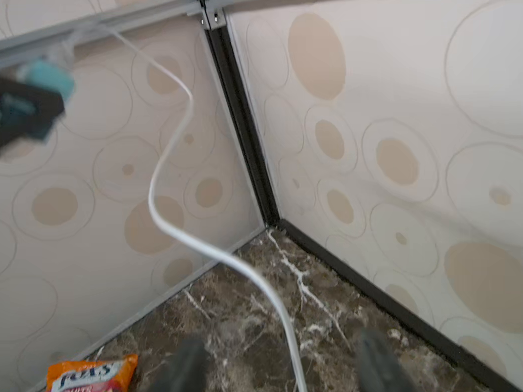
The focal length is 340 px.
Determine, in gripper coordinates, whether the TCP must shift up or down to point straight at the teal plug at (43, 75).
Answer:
up
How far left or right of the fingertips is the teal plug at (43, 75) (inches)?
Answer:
5.7 left
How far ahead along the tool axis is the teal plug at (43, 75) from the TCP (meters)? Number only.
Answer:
0.148
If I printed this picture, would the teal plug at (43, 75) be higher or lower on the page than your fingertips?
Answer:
higher
